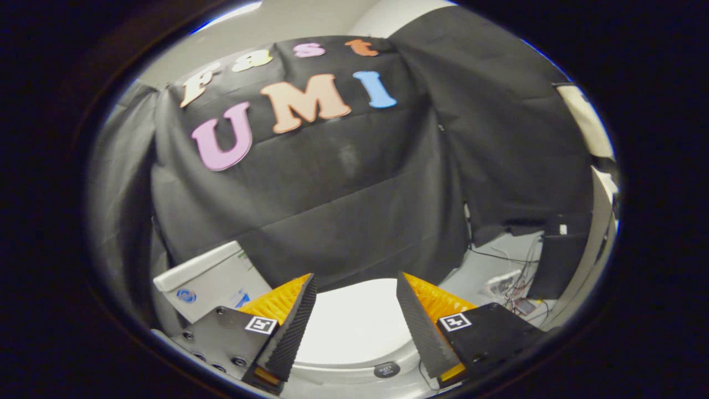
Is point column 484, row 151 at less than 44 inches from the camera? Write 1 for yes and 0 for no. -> 1
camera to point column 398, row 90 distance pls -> 29.0 inches.
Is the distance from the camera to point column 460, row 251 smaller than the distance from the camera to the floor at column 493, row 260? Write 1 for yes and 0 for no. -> 0
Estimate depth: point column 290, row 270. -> 26.3 inches.
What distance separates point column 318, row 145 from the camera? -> 26.2 inches.
